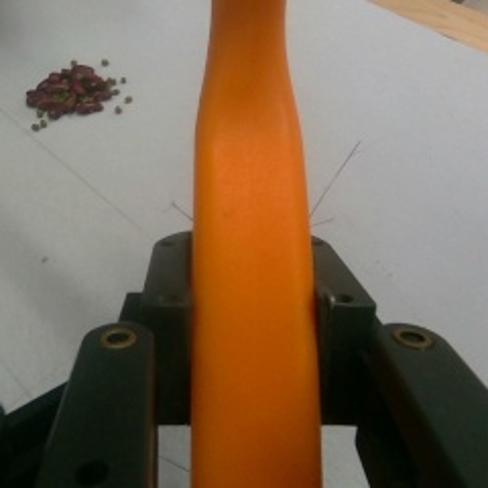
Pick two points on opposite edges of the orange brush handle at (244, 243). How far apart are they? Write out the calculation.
Real size ≈ 2.3 cm
Opposite edges: (194, 243), (310, 243)
Size in pixels = 310 - 194 = 116 px
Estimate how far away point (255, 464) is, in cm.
7.2
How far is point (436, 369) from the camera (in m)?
0.065
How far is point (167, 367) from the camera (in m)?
0.080
